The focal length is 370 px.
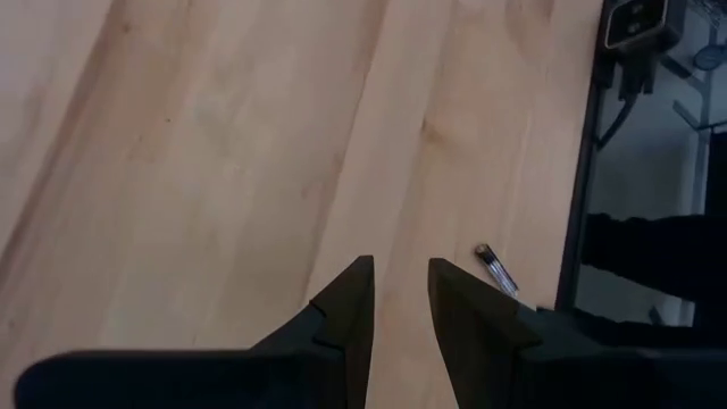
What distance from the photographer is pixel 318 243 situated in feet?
0.714

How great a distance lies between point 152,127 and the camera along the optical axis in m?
0.187

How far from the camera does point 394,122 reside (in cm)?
24.2

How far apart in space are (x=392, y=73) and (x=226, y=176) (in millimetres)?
126

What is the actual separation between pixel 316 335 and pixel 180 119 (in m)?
0.173

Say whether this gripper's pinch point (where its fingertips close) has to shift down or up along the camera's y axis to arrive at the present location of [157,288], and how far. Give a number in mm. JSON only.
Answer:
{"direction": "down", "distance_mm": 21}

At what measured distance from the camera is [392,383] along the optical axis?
23.1cm

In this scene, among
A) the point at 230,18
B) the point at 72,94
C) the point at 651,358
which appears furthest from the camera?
the point at 230,18

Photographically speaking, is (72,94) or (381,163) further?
(381,163)

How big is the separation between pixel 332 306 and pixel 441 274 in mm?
32

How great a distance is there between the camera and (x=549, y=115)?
29.9 centimetres

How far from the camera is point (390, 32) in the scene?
24.5cm

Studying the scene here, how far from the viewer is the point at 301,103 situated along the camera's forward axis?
0.218 meters

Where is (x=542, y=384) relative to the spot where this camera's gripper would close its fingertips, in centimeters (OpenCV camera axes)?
(1.4, 0.5, -6.0)

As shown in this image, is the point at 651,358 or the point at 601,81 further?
the point at 601,81

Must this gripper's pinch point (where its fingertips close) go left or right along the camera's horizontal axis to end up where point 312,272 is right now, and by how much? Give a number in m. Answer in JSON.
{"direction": "left", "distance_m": 0.041}

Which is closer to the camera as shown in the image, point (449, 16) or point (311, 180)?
point (311, 180)

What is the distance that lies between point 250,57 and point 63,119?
9.6 cm

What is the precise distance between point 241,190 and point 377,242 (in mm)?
88

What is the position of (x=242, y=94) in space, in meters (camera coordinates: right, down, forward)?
(-0.069, -0.064, 0.205)

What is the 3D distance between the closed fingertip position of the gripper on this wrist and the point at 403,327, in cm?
14.0

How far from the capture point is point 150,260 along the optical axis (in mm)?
183

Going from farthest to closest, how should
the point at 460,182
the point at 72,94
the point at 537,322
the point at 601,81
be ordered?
1. the point at 601,81
2. the point at 460,182
3. the point at 72,94
4. the point at 537,322

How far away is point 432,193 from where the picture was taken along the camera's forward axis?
0.250 meters

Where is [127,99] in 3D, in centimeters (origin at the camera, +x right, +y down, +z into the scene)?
(-12.0, -5.5, 18.3)

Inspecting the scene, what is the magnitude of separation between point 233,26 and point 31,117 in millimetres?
107

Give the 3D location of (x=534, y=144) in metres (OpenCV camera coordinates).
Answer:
(0.133, -0.051, 0.290)
